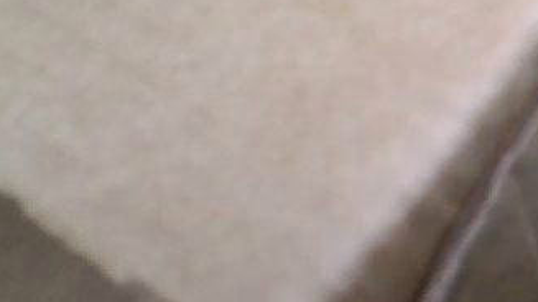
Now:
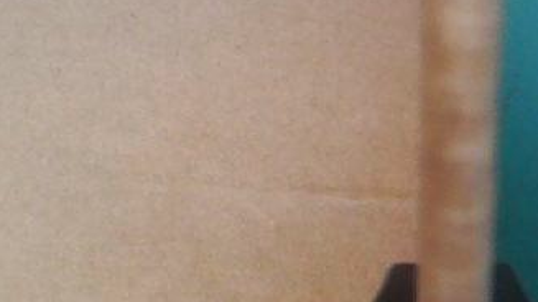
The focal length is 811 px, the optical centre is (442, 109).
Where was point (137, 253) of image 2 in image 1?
out of view
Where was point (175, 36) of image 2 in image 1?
out of view
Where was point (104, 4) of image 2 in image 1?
out of view
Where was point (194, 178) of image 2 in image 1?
out of view
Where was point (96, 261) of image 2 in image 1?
out of view
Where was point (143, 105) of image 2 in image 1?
out of view
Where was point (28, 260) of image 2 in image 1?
out of view
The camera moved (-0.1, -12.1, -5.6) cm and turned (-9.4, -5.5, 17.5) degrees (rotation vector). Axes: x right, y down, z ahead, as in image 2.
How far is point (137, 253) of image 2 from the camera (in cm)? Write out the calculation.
In image 1: out of view, so can't triangulate
Depth ≈ 18.9 cm
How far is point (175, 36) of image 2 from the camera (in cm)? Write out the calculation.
In image 1: out of view, so can't triangulate
Depth ≈ 18.0 cm
